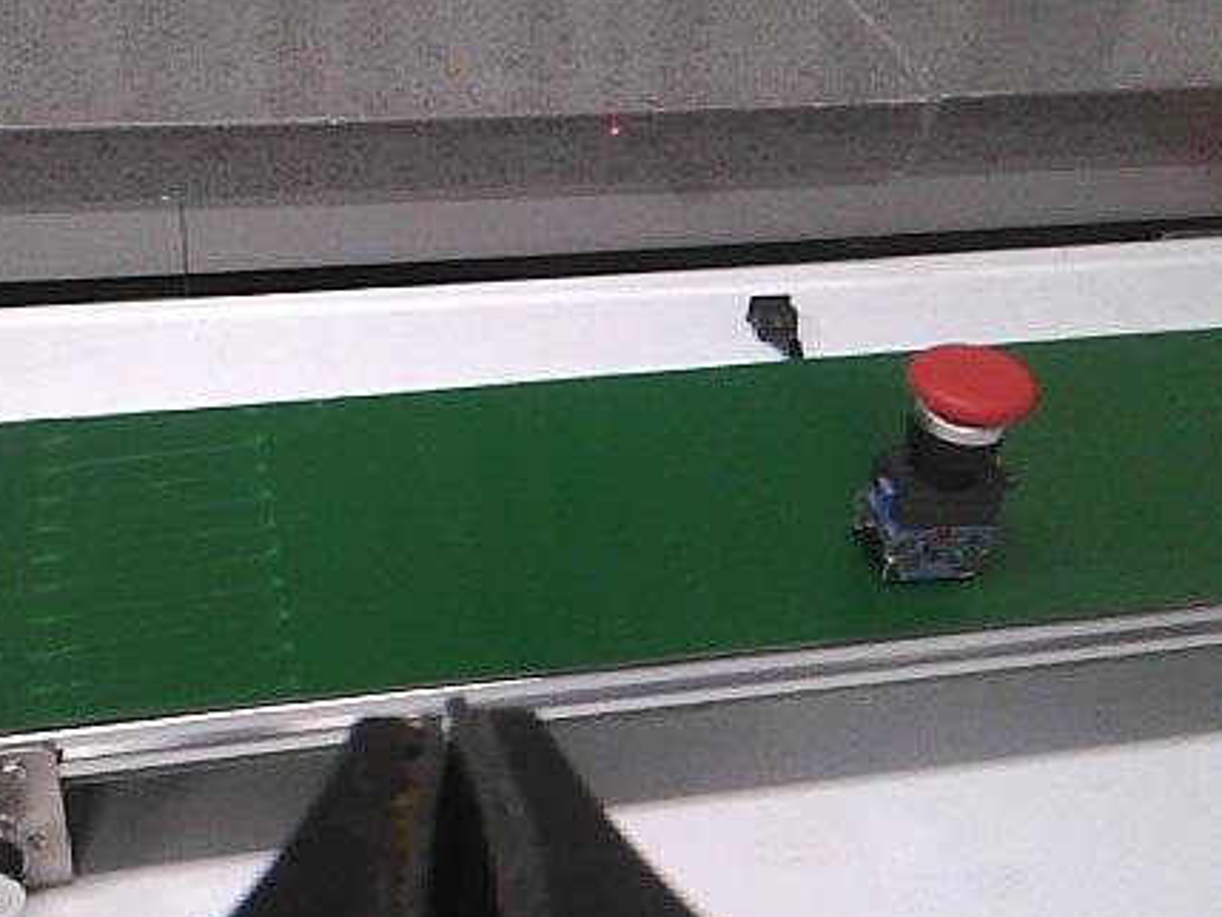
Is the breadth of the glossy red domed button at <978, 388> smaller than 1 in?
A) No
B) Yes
A
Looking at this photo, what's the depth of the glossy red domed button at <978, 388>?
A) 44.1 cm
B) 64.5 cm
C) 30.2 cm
A
